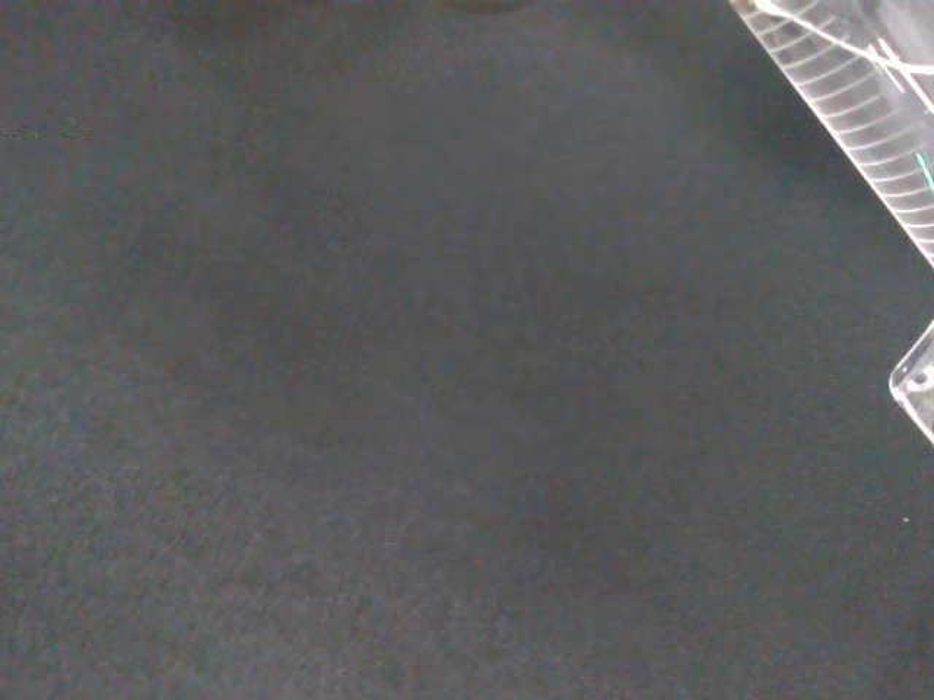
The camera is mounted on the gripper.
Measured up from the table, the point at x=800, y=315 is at 0.0 inches.
